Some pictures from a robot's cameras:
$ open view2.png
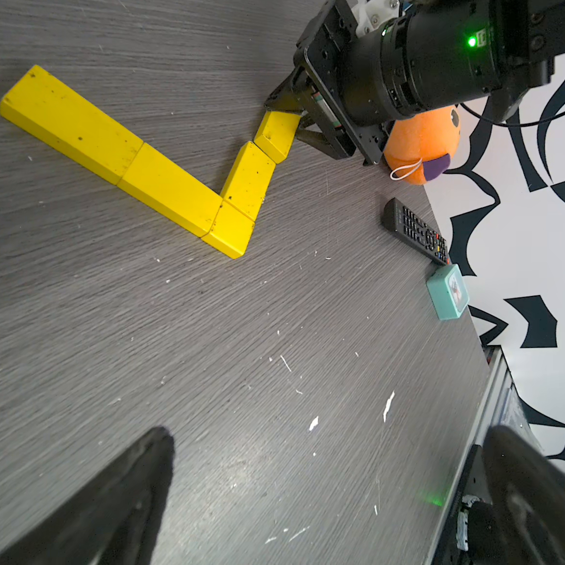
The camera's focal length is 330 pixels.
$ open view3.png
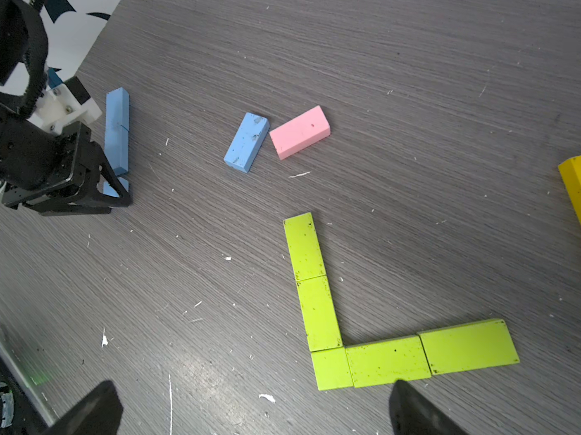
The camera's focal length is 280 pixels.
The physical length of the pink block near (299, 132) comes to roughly six centimetres.
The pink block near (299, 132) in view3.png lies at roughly thirty centimetres from the camera.
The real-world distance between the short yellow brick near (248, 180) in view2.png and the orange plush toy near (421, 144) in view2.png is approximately twenty-two centimetres.
